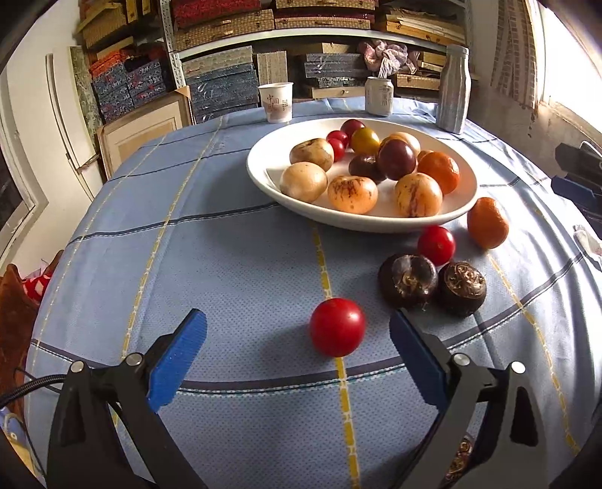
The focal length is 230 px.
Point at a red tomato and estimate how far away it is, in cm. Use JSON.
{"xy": [337, 323], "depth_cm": 11.2}
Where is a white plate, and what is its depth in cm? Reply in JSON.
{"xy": [268, 157], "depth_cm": 25.4}
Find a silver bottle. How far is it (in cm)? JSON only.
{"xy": [454, 88], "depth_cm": 31.1}
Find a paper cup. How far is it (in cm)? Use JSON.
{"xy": [277, 96], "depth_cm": 38.5}
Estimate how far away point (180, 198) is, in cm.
25.9
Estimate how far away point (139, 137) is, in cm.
96.1
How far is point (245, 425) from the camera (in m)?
0.098
